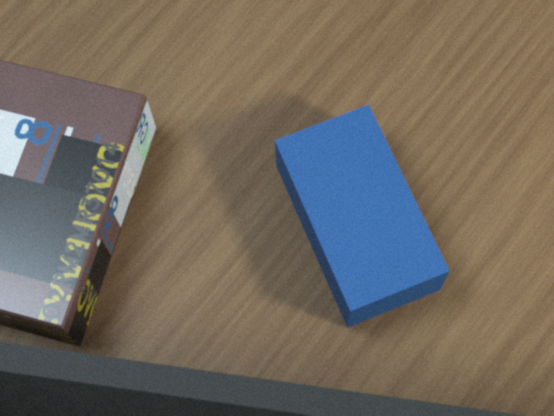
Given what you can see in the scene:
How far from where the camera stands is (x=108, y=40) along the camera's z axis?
0.401 m

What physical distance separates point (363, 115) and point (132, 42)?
10.2 centimetres

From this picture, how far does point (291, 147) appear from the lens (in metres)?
0.357

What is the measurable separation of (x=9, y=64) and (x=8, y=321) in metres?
0.092

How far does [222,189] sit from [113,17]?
0.284 ft

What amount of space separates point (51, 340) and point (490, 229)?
0.164 meters

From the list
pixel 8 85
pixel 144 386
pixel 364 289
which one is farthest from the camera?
pixel 8 85

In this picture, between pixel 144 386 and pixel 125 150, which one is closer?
pixel 144 386

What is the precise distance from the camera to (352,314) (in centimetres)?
34.2

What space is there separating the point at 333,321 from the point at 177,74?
0.115 m

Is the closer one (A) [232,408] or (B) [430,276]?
(A) [232,408]

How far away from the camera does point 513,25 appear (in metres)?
0.399

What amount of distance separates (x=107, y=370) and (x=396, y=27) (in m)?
0.216

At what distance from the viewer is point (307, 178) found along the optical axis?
353mm

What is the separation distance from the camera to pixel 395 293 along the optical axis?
0.339 metres

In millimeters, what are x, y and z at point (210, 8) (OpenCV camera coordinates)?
(-27, -80, 405)

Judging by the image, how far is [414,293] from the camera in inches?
13.80

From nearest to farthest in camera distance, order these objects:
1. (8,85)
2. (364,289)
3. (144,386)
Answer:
(144,386), (364,289), (8,85)

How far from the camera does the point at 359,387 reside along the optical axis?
352 mm

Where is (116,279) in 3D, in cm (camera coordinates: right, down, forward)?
(-5.8, 2.6, 36.7)

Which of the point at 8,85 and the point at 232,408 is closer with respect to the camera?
the point at 232,408

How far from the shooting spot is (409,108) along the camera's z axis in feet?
1.273

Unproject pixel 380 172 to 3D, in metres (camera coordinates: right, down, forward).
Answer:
(0.036, -0.012, 0.353)
